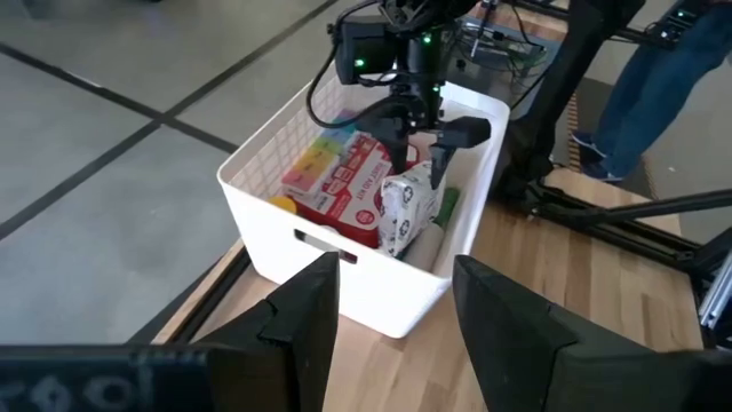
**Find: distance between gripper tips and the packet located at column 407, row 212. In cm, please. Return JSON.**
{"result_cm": 41.4}

